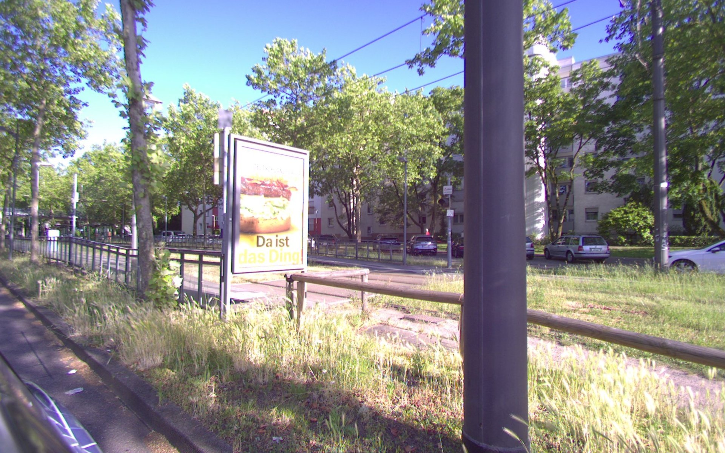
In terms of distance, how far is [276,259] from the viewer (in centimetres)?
584

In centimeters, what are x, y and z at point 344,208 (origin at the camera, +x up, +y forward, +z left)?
(195, 4465, 143)

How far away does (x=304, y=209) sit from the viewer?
6207 mm

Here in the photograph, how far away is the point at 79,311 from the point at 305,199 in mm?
4453

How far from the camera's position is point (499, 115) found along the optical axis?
195 centimetres

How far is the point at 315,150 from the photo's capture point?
26422 mm

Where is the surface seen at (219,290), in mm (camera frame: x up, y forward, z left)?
(-1510, 9020, 3288)

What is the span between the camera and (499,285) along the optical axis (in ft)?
33.2

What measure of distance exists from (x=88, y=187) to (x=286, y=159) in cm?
5281

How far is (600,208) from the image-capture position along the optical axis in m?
37.4

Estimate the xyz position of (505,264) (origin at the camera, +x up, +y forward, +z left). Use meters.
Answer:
(-1.42, 14.05, -5.53)

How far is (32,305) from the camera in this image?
23.4 ft

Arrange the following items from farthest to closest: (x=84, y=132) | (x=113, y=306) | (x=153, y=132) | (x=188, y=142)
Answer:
(x=188, y=142)
(x=84, y=132)
(x=113, y=306)
(x=153, y=132)

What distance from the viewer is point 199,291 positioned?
889 centimetres

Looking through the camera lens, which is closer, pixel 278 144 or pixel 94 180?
pixel 278 144

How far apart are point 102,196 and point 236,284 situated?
50.0 meters

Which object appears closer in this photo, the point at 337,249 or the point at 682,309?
the point at 682,309

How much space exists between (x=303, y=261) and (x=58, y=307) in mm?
4553

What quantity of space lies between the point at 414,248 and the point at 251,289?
17687 millimetres

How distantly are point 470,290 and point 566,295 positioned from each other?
2.08m

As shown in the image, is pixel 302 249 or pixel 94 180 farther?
pixel 94 180

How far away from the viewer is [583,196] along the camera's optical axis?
38.3m

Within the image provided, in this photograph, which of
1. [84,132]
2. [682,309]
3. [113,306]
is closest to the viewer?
[682,309]
